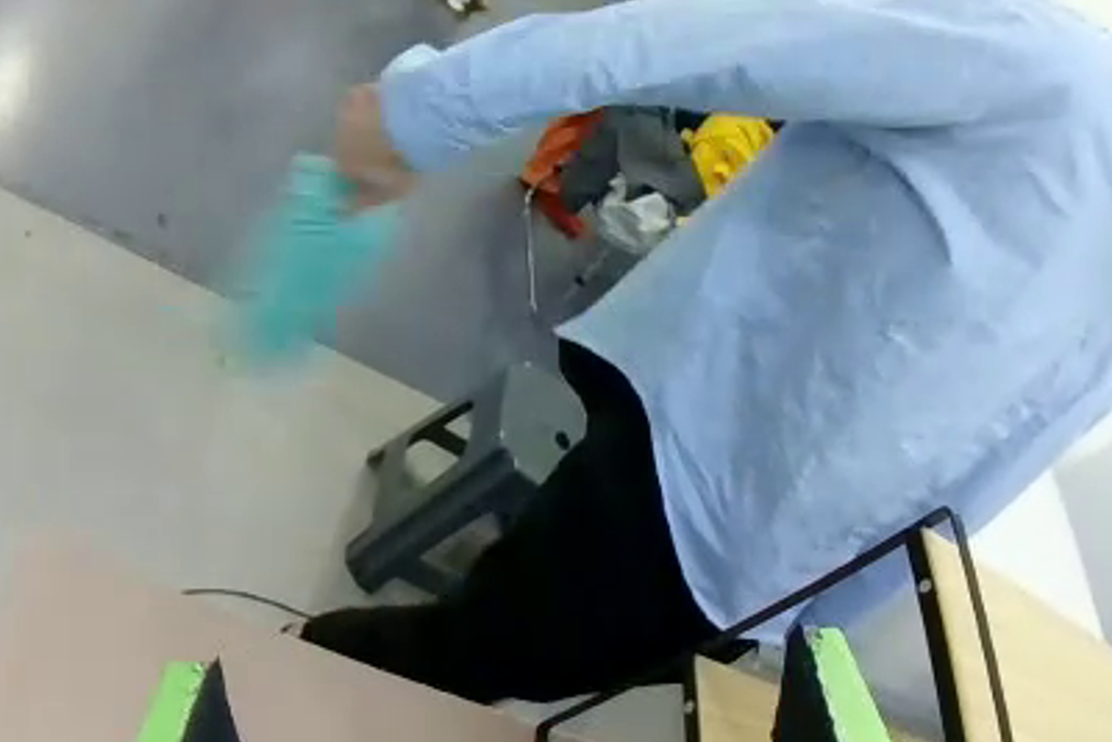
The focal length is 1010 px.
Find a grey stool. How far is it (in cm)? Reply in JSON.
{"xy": [526, 418], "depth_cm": 163.8}
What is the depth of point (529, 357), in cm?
254.3
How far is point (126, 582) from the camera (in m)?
0.60
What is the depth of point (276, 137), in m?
2.48
